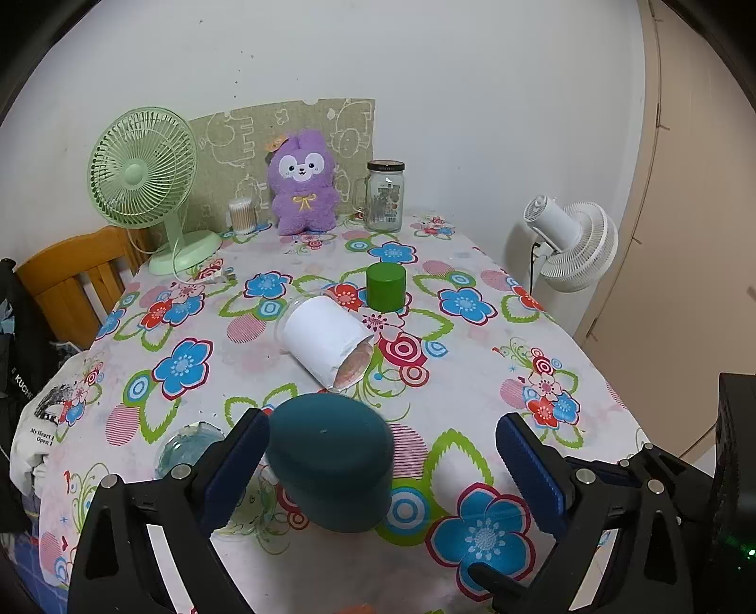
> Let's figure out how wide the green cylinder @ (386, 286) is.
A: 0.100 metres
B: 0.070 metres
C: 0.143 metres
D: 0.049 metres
D
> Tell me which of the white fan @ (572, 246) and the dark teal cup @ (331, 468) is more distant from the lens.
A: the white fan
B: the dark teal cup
A
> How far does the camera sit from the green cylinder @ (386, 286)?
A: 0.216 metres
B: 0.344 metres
B
